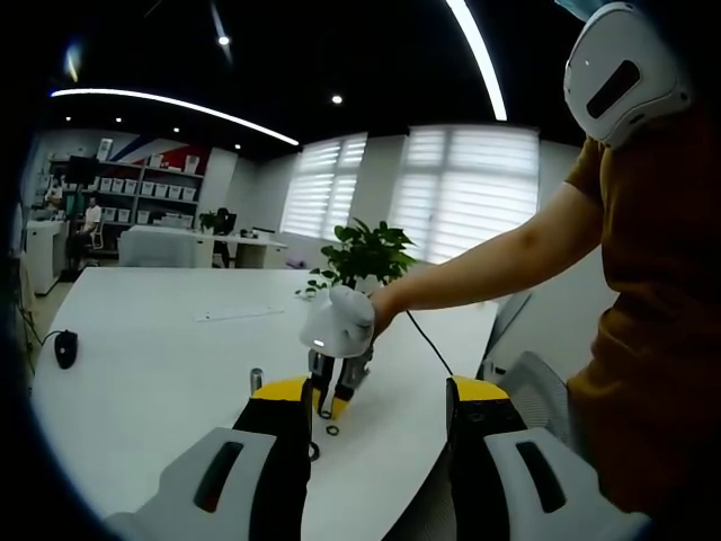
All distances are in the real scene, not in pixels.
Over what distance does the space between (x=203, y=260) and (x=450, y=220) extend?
2941 millimetres

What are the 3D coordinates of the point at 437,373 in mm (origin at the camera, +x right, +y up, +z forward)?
(162, -231, 505)

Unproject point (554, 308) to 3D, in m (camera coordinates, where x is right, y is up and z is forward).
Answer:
(1.695, -0.302, 1.646)

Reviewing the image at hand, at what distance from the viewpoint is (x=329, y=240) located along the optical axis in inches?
136.38

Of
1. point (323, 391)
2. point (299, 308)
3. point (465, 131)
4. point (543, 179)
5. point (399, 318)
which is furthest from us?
point (465, 131)

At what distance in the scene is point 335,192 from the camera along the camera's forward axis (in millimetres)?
3429

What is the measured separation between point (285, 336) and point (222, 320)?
0.187 meters

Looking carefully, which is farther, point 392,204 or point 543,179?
point 392,204

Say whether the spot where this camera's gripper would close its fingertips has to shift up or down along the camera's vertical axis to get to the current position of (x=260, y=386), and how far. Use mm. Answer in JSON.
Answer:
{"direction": "down", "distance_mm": 92}

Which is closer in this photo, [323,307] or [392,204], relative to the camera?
[323,307]

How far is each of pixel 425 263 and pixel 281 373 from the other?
2313 mm

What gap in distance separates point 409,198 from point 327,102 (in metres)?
2.021

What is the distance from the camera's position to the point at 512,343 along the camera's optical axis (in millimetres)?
1868

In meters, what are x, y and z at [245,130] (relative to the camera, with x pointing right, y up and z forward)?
(-2.614, 3.069, 3.820)

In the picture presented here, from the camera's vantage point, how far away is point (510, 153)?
6.377 feet

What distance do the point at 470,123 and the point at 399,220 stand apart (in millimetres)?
1519

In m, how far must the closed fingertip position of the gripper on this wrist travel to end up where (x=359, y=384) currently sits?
0.195

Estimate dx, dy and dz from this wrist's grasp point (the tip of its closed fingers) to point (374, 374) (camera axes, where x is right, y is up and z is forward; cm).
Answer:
(0.9, -14.9, 34.7)

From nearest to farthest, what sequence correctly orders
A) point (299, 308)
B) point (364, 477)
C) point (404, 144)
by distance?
point (364, 477), point (299, 308), point (404, 144)

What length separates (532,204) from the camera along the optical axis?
1855 mm

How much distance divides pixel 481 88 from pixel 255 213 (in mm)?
4873

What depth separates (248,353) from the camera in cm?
42.7

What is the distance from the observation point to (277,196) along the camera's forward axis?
14.115 feet

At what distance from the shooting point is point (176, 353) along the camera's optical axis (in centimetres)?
32.9

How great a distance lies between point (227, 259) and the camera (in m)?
2.971

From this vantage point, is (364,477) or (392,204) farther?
(392,204)

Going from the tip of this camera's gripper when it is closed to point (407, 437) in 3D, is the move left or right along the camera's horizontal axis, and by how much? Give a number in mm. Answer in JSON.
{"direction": "right", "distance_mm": 53}
